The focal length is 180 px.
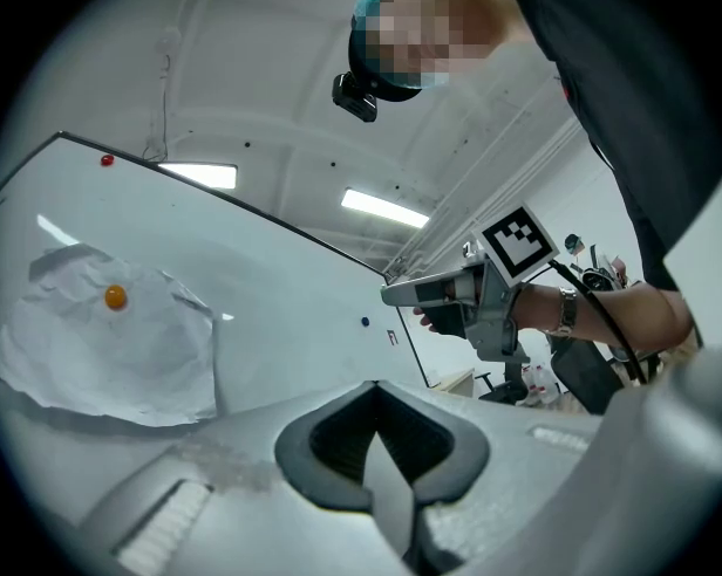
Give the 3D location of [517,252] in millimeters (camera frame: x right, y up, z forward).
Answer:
(139, 33, 124)

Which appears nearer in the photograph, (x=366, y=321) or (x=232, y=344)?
(x=232, y=344)

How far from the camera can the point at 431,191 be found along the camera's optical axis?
2724 millimetres

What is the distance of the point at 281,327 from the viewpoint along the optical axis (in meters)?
0.31

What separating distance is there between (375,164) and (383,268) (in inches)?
83.84

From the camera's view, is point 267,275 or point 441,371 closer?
point 267,275

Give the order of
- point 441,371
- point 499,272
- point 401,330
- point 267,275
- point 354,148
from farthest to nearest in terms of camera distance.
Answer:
1. point 441,371
2. point 354,148
3. point 401,330
4. point 267,275
5. point 499,272

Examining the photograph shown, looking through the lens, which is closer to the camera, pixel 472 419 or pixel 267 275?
pixel 472 419

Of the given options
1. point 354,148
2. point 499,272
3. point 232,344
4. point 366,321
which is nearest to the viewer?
point 499,272

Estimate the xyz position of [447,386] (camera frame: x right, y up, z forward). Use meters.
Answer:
(1.281, -1.491, 2.275)

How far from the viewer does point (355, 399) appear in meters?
0.08

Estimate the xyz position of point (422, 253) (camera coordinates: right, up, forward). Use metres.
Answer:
(1.198, 0.680, 3.302)

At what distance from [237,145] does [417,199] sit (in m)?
2.80

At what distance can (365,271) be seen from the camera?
2.364 feet

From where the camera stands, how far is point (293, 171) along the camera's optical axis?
2003mm

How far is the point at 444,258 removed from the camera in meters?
3.28

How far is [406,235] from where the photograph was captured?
3484 millimetres

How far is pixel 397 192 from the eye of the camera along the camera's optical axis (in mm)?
2681

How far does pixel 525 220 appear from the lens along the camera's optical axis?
121 millimetres

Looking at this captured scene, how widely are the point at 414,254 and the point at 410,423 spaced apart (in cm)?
347.6

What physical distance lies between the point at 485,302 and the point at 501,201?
3.13 metres

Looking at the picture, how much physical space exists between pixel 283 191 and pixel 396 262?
233.8cm

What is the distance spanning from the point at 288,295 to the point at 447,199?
2.77 metres
